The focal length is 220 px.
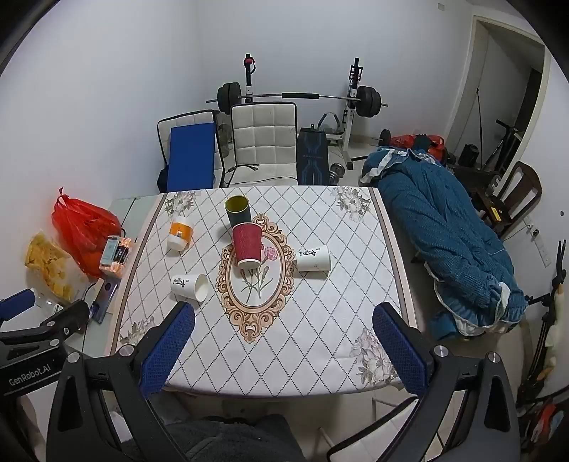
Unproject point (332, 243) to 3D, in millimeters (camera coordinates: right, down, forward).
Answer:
(156, 8, 669)

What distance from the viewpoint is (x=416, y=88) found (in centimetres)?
168.5

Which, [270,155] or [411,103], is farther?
[411,103]

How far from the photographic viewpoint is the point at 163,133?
117.2 centimetres

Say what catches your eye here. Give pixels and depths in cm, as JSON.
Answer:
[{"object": "dark cup", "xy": [237, 211], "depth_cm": 66.0}, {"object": "red ribbed paper cup", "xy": [246, 249], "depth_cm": 58.3}, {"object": "patterned tablecloth", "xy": [320, 320], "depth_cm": 53.2}, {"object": "blue quilt", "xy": [452, 242], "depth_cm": 102.5}, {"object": "orange-and-white cup", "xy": [180, 235], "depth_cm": 62.3}]

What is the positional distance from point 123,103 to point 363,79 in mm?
2182

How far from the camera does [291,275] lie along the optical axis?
1.999 ft

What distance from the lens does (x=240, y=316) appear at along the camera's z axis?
0.540 m

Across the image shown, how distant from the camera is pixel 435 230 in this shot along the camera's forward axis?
112.7cm

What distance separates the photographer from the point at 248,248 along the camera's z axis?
58.4cm

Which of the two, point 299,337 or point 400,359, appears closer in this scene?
point 400,359

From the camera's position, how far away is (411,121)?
6.778 ft

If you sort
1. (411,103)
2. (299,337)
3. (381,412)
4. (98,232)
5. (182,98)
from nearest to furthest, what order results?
(299,337), (98,232), (381,412), (182,98), (411,103)

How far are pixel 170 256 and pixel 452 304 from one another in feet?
4.434

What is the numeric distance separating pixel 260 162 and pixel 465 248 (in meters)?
1.448

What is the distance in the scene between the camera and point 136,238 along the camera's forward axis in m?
0.692

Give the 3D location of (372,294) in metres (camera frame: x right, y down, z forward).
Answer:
(0.253, 0.149, 0.567)

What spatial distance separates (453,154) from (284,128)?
2782 millimetres
